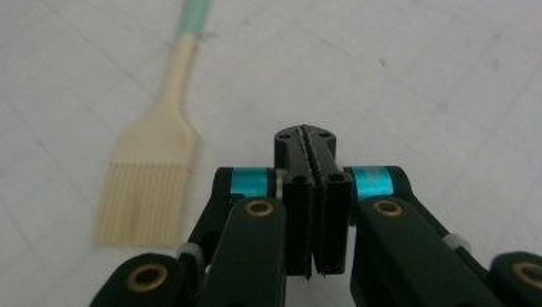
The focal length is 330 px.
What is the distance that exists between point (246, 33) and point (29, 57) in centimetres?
11.4

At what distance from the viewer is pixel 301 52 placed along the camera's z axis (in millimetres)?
149

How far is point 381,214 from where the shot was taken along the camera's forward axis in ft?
0.221

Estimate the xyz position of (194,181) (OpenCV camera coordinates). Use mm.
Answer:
(-29, 11, 125)

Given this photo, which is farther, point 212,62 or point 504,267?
point 212,62

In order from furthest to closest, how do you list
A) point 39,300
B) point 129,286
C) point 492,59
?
point 492,59
point 39,300
point 129,286

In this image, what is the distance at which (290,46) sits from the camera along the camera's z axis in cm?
15.2

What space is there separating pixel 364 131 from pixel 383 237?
2.85 inches

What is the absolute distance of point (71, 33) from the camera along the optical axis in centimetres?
17.4

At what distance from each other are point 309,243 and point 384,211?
0.064 feet

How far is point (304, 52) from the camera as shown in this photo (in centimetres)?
14.9

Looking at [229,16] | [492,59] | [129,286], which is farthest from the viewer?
[229,16]

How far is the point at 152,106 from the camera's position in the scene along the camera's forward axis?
5.68 inches

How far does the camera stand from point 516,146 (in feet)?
0.389

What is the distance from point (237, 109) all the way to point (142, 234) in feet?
0.197

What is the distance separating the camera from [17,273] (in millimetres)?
116

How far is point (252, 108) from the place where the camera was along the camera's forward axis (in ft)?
0.454

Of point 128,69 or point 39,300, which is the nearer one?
point 39,300

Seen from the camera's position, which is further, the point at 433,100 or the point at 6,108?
the point at 6,108

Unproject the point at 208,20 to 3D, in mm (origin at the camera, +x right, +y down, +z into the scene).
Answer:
(-32, -67, 166)

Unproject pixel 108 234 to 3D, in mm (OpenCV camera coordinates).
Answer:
(-58, 29, 119)

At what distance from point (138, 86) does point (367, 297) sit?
129mm

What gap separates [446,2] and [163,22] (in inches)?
5.47
